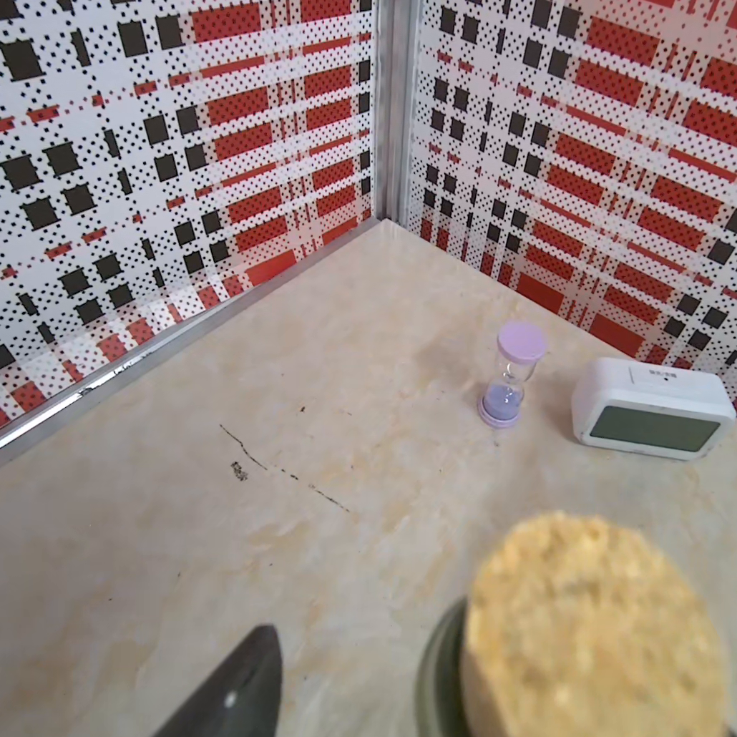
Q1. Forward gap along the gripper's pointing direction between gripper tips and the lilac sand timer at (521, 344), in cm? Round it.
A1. around 32 cm

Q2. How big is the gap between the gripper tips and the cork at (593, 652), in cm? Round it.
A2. around 6 cm

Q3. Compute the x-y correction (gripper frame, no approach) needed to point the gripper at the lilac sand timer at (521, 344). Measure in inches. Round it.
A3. right by 3 in, down by 3 in

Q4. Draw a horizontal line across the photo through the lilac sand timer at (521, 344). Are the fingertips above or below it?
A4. below

